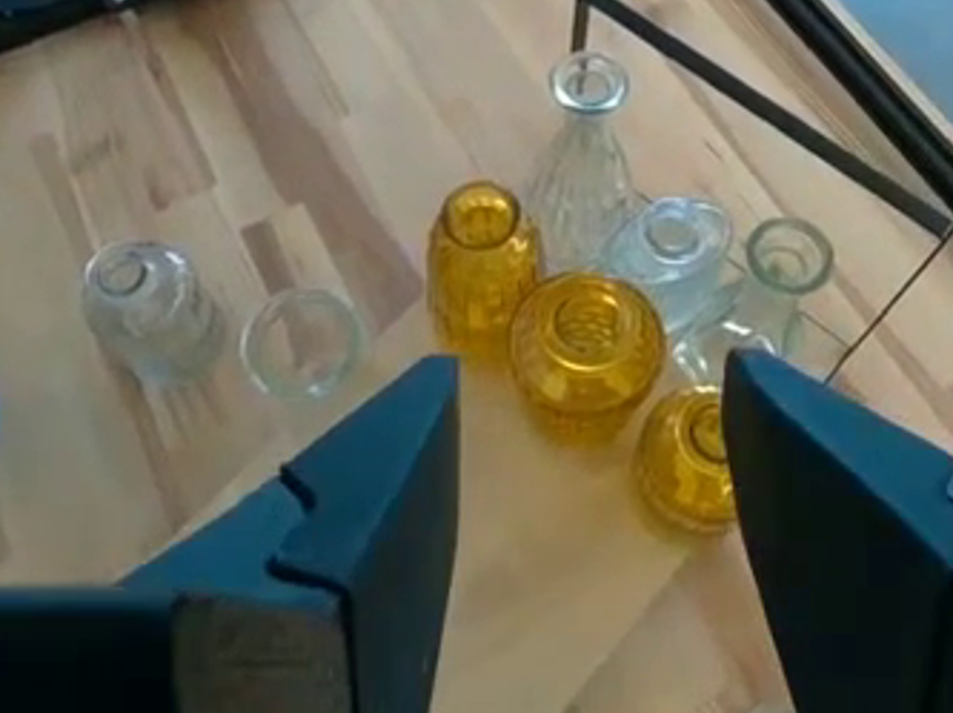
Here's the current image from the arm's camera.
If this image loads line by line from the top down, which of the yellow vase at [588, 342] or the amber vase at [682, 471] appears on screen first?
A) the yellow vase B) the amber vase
A
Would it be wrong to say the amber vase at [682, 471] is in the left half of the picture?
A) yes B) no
A
